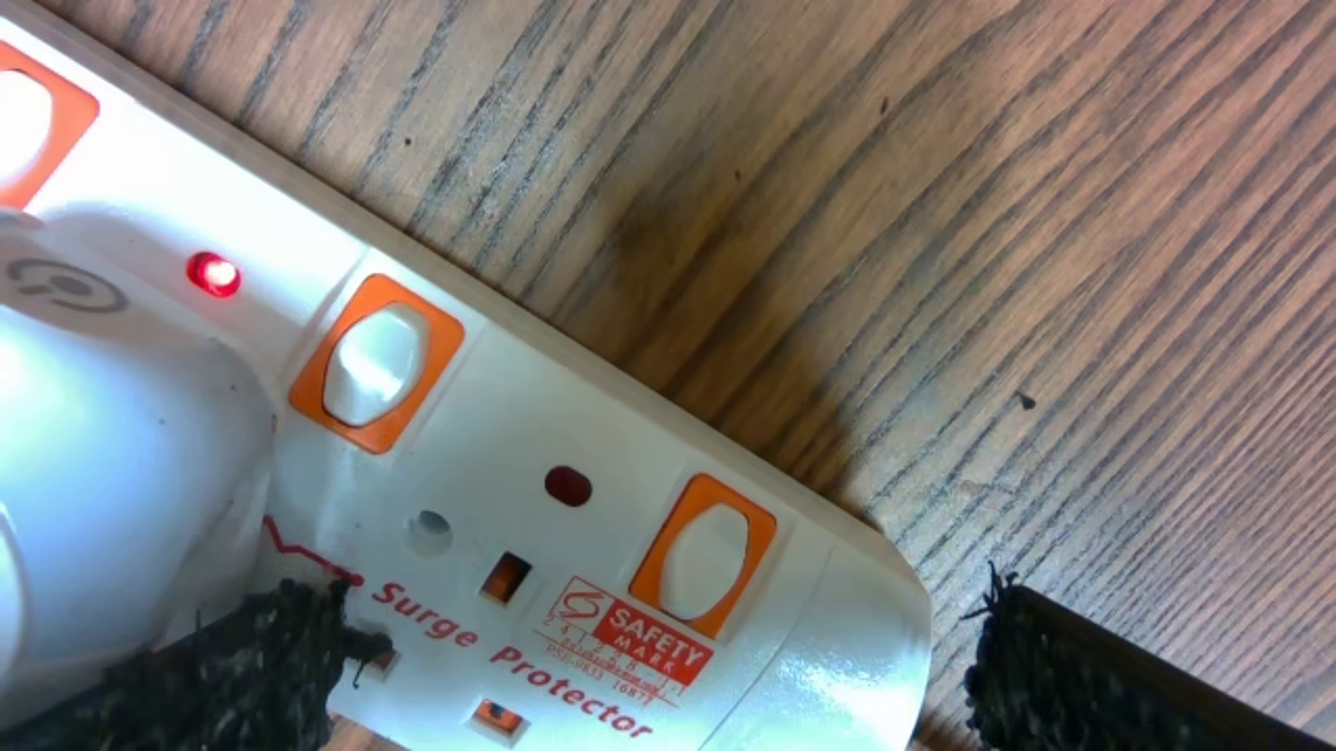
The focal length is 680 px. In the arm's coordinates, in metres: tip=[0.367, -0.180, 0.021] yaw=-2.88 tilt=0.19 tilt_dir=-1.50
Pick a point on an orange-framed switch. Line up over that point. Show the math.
Orange-framed switch: pixel (391, 320)
Going straight down, the gripper lands at: (659, 594)
Error right in the image ≈ -0.038 m
Error up in the image ≈ 0.040 m
Image right, in the arm's axes = (cos(yaw), sin(yaw)) = (cos(-2.88), sin(-2.88)) = (-0.966, -0.259)
Image up, in the arm's axes = (-sin(yaw), cos(yaw)) = (0.259, -0.966)
Move = error right × image right + error up × image up = -0.038 × (-0.966, -0.259) + 0.040 × (0.259, -0.966) = (0.047, -0.029) m
Goal = tip + move = (0.367, -0.180) + (0.047, -0.029) = (0.414, -0.209) m
Distance to move = √(0.047² + (-0.029)²) = 0.055 m
Already lined up (within 0.02 m)? 0.055 ≥ 0.02, so no
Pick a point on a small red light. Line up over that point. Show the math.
Small red light: pixel (211, 272)
Going straight down, the gripper lands at: (659, 594)
Error right in the image ≈ -0.060 m
Error up in the image ≈ 0.047 m
Image right, in the arm's axes = (cos(yaw), sin(yaw)) = (cos(-2.88), sin(-2.88)) = (-0.966, -0.259)
Image up, in the arm's axes = (-sin(yaw), cos(yaw)) = (0.259, -0.966)
Move = error right × image right + error up × image up = -0.060 × (-0.966, -0.259) + 0.047 × (0.259, -0.966) = (0.070, -0.030) m
Goal = tip + move = (0.367, -0.180) + (0.070, -0.030) = (0.437, -0.210) m
Distance to move = √(0.070² + (-0.030)²) = 0.076 m
Already lined up (within 0.02 m)? 0.076 ≥ 0.02, so no
